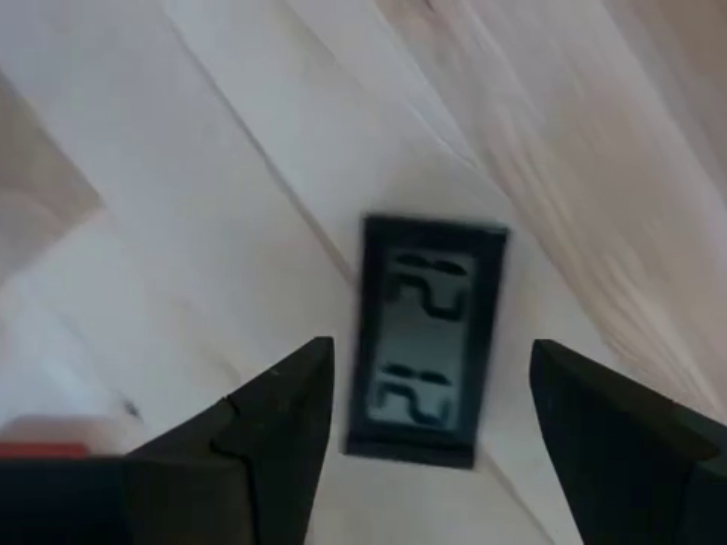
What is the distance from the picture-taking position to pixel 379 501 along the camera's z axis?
144mm

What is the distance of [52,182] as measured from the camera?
13.6 cm

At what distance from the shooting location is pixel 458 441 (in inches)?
4.89

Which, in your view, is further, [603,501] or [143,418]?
[143,418]

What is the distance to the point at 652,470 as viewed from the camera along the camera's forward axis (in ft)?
0.207

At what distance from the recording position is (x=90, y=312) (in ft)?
0.465

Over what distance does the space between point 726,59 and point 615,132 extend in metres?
0.030

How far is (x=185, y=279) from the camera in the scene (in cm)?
13.7

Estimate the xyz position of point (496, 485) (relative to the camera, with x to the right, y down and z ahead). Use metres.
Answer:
(0.038, 0.061, 0.139)

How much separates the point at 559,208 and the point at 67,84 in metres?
0.131

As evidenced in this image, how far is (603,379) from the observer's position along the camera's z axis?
0.082 metres

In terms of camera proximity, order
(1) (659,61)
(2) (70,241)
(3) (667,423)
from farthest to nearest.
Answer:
1. (2) (70,241)
2. (1) (659,61)
3. (3) (667,423)

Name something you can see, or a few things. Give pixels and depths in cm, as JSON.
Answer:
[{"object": "small black digital display", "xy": [424, 356], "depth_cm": 12.1}]

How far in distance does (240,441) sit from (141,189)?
0.094 meters

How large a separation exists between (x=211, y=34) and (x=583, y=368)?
11.6cm

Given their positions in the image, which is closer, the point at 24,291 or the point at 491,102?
the point at 491,102

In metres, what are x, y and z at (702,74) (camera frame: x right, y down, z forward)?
(0.082, -0.048, 0.115)

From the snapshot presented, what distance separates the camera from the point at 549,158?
0.122 meters
